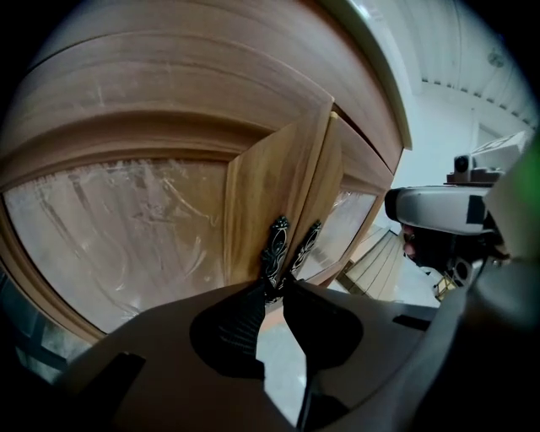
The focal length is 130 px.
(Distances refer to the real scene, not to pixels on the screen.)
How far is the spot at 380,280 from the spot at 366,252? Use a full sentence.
Measured point to point, the spot at 380,280 and the spot at 366,252 are 23.7 cm apart.
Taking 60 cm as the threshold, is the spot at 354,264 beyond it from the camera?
yes
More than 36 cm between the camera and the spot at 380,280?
yes
